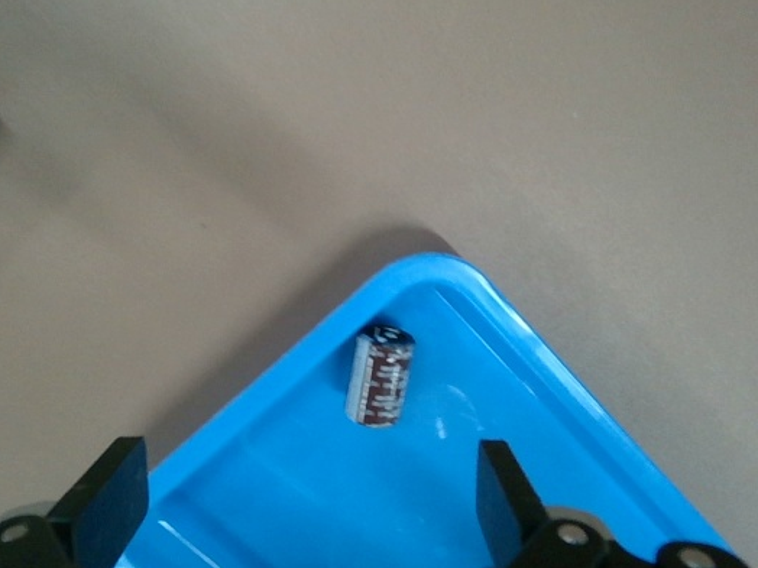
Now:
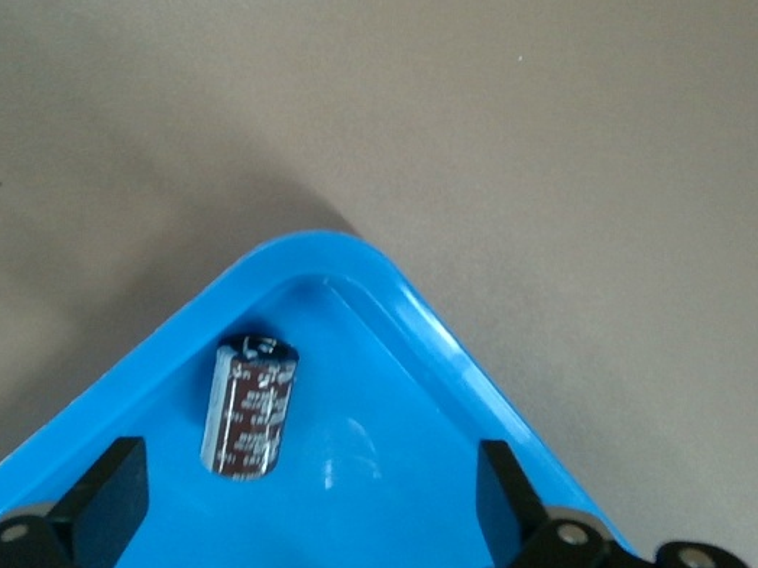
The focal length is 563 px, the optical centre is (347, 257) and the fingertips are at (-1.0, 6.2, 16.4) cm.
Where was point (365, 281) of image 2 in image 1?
[463, 287]
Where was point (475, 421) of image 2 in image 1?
[548, 389]
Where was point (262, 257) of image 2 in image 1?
[387, 274]
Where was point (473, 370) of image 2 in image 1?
[544, 349]
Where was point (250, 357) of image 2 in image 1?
[382, 342]
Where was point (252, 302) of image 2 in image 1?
[381, 305]
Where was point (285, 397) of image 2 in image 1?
[407, 369]
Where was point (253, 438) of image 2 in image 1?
[385, 398]
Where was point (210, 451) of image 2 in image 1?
[354, 408]
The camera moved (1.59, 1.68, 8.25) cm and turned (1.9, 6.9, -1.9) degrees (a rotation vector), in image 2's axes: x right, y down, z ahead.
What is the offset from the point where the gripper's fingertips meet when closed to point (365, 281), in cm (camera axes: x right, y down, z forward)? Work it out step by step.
Same point in image 1: (463, 287)
Lens distortion: small
Without the rotation = (463, 287) rotated by (-1.9, -6.9, 1.9) degrees = (393, 308)
Disparity in x = 393 - 365 = 28 px
Pixels from centre = 393 - 347 = 46 px
Depth = (focal length * move right - pixels from centre * move ahead) / disparity = (563 * 1.59 - 46 * 8.25) / 28 = (895.17 - 379.5) / 28 = 515.67 / 28 = 18.4 cm
Right of the camera = (x - centre x) * depth / focal length = (365 - 347) * 18.4 / 563 = 0.6 cm
Down from the camera = (y - centre y) * depth / focal length = (281 - 257) * 18.4 / 563 = 0.8 cm
Offset = (right, down, depth) - fingertips = (0.6, 0.8, 18.4) - (-1.0, 6.2, 16.4) = (1.6, -5.4, 2.0) cm
Would closing now pinch that exact spot? no
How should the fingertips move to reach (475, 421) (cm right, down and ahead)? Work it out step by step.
Same point in image 1: (548, 389)
Lens distortion: small, but the parallax is too slight for a reliable depth
Depth by eye ~ 21.0 cm
Right of the camera = (x - centre x) * depth / focal length = (475 - 347) * 21.0 / 563 = 4.8 cm
Down from the camera = (y - centre y) * depth / focal length = (421 - 257) * 21.0 / 563 = 6.1 cm
Offset = (right, down, depth) - fingertips = (4.8, 6.1, 21.0) - (-1.0, 6.2, 16.4) = (5.8, -0.1, 4.6) cm
Would closing now pinch that exact spot? no
